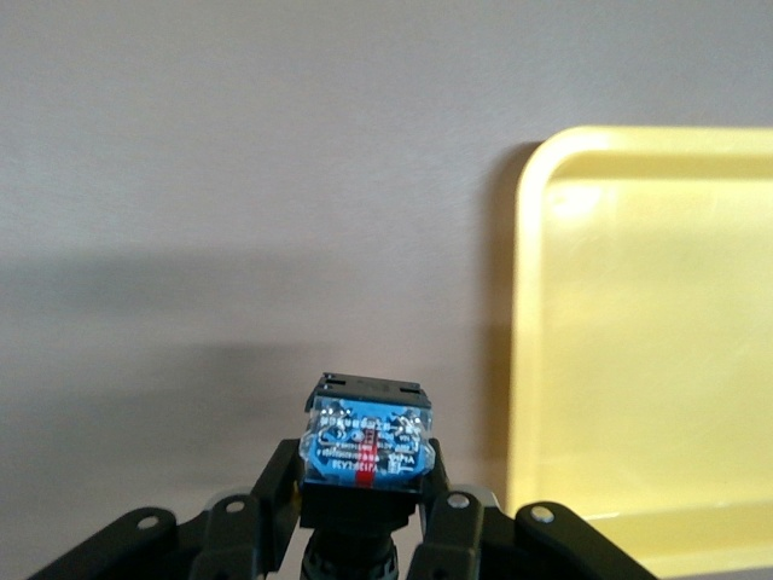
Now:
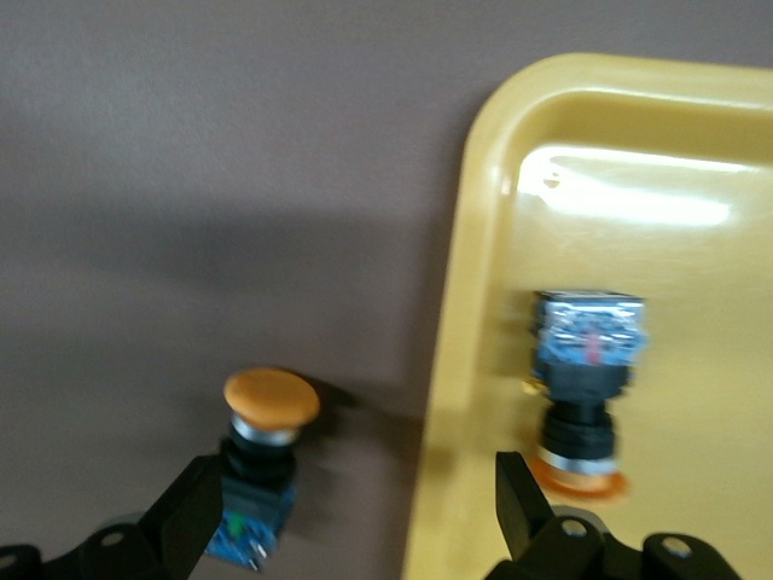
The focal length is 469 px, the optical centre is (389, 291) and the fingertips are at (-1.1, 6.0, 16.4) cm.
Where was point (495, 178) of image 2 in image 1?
[539, 210]
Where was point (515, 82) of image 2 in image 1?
[545, 147]
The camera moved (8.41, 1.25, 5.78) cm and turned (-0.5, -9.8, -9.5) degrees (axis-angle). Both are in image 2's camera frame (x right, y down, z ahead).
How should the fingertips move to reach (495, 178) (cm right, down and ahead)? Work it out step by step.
Same point in image 1: (539, 210)
Lens distortion: small
With the camera's turn undone = (539, 210) rotated by (0.5, 9.8, 9.5) degrees = (646, 234)
Parallax in x = 646 - 495 = 151 px
Pixels from centre = 646 - 389 = 257 px
Depth = (focal length * move right - pixels from centre * move ahead) / parallax = (469 * 8.41 - 257 * 5.78) / 151 = (3944.29 - 1485.46) / 151 = 2458.83 / 151 = 16.3 cm
Right of the camera = (x - centre x) * depth / focal length = (495 - 389) * 16.3 / 469 = 3.7 cm
Down from the camera = (y - centre y) * depth / focal length = (178 - 291) * 16.3 / 469 = -3.9 cm
Offset = (right, down, depth) - fingertips = (3.7, -3.9, 16.3) - (-1.1, 6.0, 16.4) = (4.8, -9.9, -0.1) cm
Between the fingers? no
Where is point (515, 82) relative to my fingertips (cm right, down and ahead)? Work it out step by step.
Same point in image 1: (545, 147)
Lens distortion: small
With the camera's turn undone = (545, 147) rotated by (0.5, 9.8, 9.5) degrees = (665, 168)
Parallax in x = 665 - 515 = 150 px
Pixels from centre = 665 - 389 = 276 px
Depth = (focal length * move right - pixels from centre * move ahead) / parallax = (469 * 8.41 - 276 * 5.78) / 150 = (3944.29 - 1595.28) / 150 = 2349.01 / 150 = 15.7 cm
Right of the camera = (x - centre x) * depth / focal length = (515 - 389) * 15.7 / 469 = 4.2 cm
Down from the camera = (y - centre y) * depth / focal length = (82 - 291) * 15.7 / 469 = -7.0 cm
Offset = (right, down, depth) - fingertips = (4.2, -7.0, 15.7) - (-1.1, 6.0, 16.4) = (5.3, -13.0, -0.7) cm
Between the fingers? no
